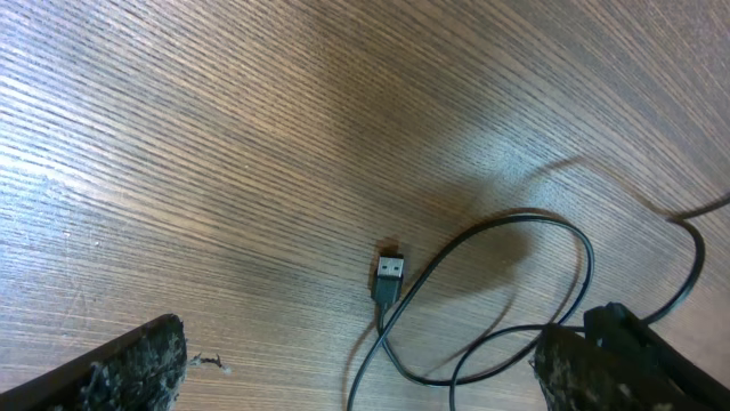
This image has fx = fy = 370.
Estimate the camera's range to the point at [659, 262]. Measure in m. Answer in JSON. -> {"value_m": 0.260}
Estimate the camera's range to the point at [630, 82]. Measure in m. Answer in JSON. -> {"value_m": 0.173}
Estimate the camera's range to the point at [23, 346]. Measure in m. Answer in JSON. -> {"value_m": 0.162}
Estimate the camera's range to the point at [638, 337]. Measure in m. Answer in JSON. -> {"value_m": 0.179}
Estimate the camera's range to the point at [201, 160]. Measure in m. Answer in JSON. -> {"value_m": 0.140}
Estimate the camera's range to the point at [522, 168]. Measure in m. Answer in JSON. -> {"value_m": 0.183}
